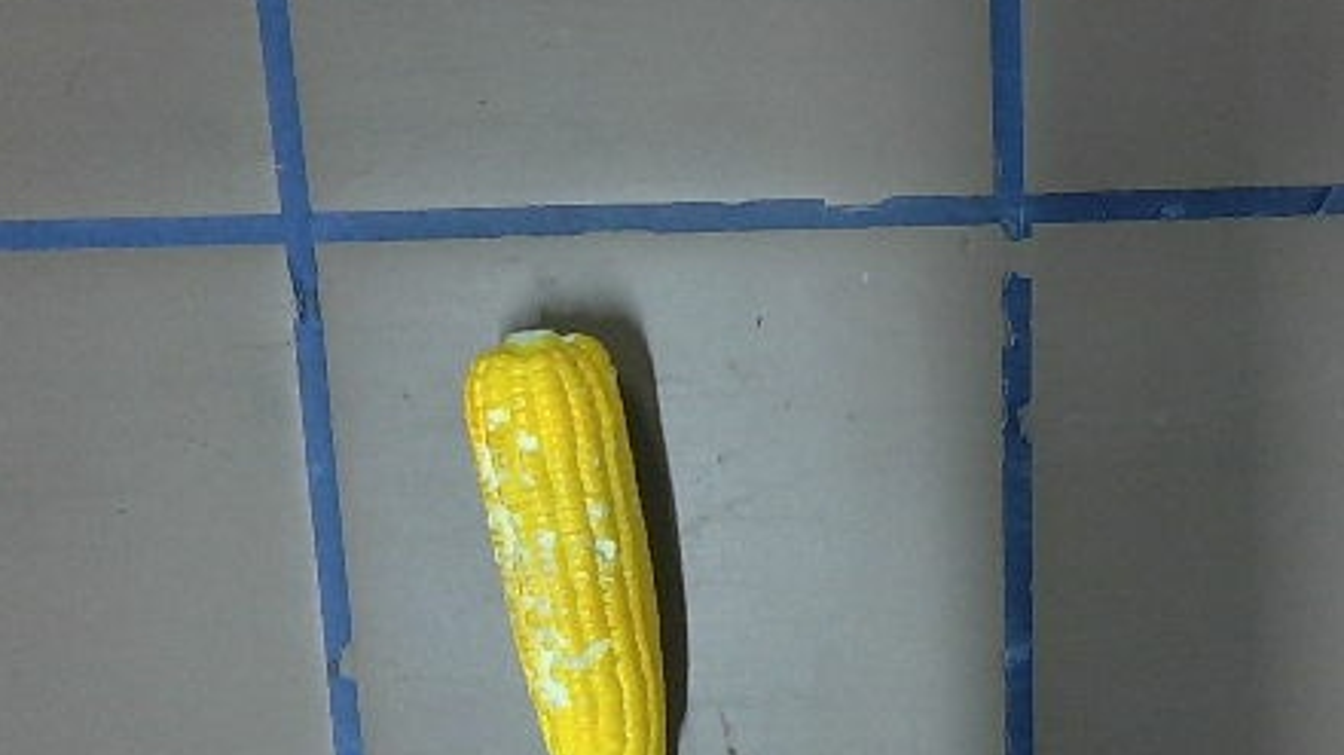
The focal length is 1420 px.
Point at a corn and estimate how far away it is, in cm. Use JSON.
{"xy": [545, 408], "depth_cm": 43.6}
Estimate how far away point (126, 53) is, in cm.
46.1
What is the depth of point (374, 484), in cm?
48.8
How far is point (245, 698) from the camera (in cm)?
50.3
